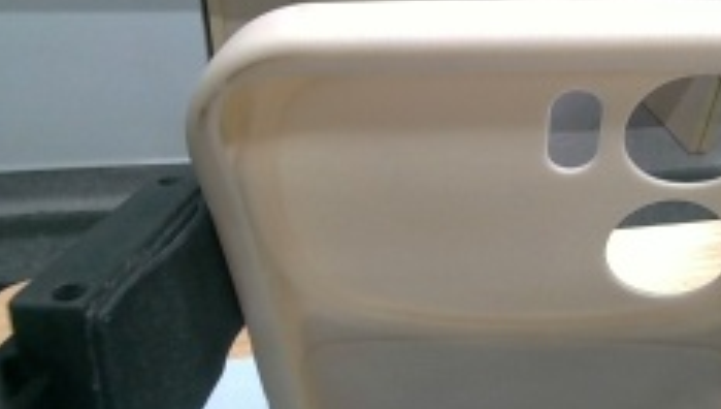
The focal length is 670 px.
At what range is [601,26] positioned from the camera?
0.064 m

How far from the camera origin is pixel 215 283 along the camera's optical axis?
0.089 metres

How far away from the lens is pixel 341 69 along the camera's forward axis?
2.70 inches

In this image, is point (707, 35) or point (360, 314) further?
point (360, 314)

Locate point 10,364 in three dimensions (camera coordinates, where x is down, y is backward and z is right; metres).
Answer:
(0.015, -0.072, -0.034)

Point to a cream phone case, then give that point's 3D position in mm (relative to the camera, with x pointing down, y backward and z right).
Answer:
[539,280], at (10, -85, 23)

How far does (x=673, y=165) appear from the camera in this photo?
165.2 cm

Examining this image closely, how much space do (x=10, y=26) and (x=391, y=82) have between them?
55.25 inches

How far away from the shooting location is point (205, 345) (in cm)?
8.8

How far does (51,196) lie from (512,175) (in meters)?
1.563

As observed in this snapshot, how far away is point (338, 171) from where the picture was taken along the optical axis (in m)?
0.080

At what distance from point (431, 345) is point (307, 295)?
1.8 cm

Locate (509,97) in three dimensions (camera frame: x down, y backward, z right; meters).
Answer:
(-0.012, -0.073, 0.017)

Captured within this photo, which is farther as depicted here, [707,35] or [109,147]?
[109,147]

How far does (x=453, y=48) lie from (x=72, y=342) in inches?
1.82

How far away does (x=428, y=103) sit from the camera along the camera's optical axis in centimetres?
7.4

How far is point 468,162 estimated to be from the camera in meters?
0.077

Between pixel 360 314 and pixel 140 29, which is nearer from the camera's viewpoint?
pixel 360 314
